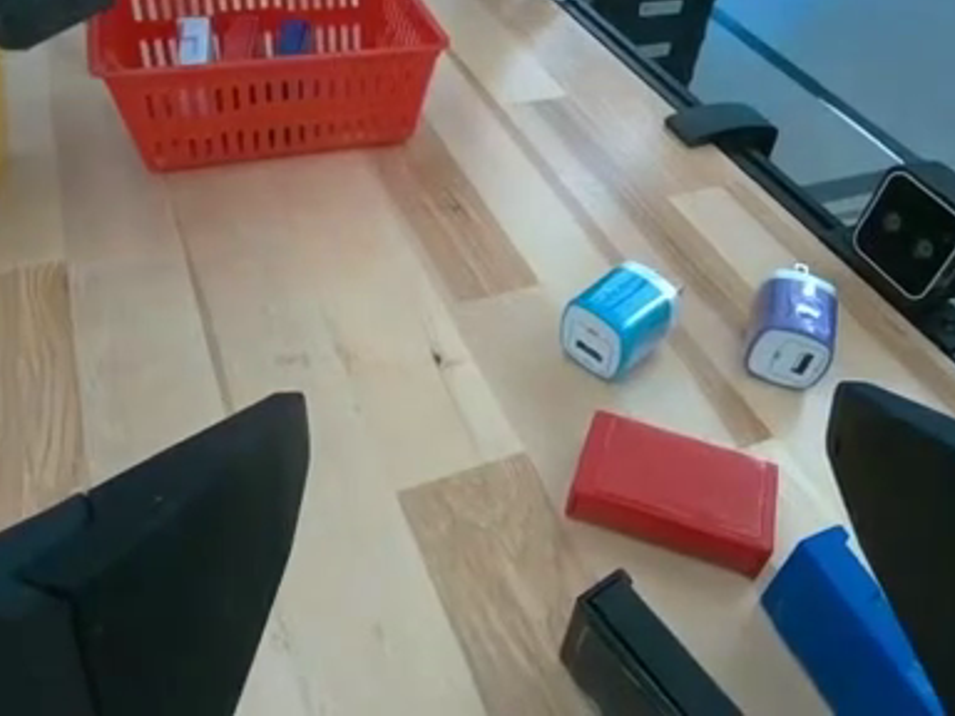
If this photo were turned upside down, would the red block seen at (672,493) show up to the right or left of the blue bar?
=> right
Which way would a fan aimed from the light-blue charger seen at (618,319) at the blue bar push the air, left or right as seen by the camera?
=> right
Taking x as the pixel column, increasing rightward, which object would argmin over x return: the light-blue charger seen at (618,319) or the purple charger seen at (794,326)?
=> the light-blue charger
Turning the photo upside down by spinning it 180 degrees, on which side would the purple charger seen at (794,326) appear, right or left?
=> left
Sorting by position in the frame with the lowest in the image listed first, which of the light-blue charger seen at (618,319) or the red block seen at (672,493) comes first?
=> the red block
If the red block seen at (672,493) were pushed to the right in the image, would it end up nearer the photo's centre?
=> no
